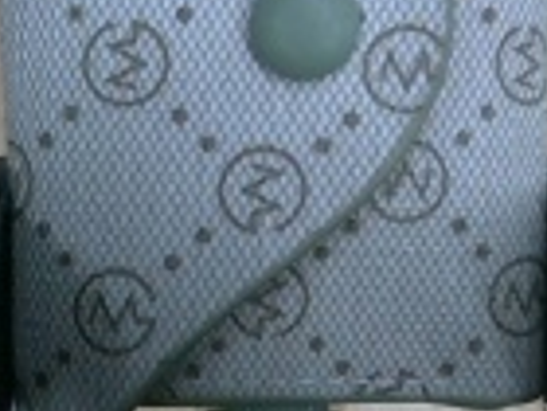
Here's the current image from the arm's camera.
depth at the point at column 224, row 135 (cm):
8.1
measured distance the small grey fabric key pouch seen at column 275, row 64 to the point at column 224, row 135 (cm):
0.8
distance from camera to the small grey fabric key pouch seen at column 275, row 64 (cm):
8.0
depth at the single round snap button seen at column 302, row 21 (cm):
7.9
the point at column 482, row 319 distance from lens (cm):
8.8
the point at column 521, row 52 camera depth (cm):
8.5
